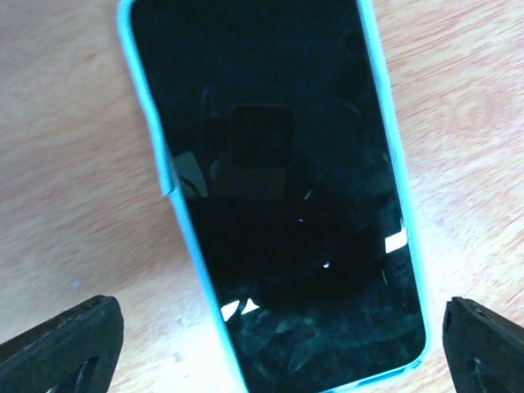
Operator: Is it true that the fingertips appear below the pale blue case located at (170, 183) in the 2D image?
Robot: yes
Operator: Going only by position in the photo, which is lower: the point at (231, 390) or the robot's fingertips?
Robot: the point at (231, 390)
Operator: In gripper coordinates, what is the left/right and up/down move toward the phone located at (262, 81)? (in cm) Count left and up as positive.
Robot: (0.7, 5.7)
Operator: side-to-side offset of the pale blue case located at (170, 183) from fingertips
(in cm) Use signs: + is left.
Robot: 3.6
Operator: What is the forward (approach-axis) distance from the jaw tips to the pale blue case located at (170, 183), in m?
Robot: 0.028
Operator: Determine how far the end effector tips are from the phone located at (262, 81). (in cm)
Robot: 7.0
